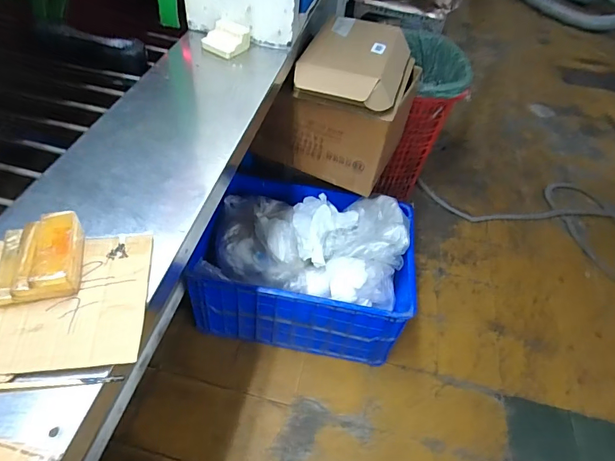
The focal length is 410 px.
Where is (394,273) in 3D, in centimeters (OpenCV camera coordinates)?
(25.9, 12.8, 122.0)

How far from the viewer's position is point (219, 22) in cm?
89.5

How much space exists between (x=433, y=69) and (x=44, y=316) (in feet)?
5.27

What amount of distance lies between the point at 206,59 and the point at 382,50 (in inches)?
17.50

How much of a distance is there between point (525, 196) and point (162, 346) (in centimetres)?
175.0

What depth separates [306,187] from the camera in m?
1.36

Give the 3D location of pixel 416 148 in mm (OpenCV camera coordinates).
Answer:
(419, -316, 1572)

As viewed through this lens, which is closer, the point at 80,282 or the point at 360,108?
the point at 80,282

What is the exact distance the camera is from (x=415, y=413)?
1.24m

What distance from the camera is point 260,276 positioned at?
1173 millimetres

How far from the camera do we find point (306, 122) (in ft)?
3.57

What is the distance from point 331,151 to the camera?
1.14 meters

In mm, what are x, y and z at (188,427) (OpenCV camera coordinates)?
(-317, 526, 1093)

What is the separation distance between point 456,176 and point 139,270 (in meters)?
1.79

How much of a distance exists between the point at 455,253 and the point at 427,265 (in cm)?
15.8

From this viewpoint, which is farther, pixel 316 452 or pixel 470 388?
pixel 470 388

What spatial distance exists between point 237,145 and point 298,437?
84.5cm

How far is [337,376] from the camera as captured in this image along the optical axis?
1279 millimetres

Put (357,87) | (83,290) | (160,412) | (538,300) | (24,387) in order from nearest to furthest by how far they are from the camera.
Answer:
(24,387), (83,290), (357,87), (160,412), (538,300)

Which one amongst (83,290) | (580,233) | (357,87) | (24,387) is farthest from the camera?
(580,233)

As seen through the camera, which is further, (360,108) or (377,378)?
(377,378)

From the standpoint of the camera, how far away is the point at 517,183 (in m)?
2.06

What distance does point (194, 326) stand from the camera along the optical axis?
1.27 metres
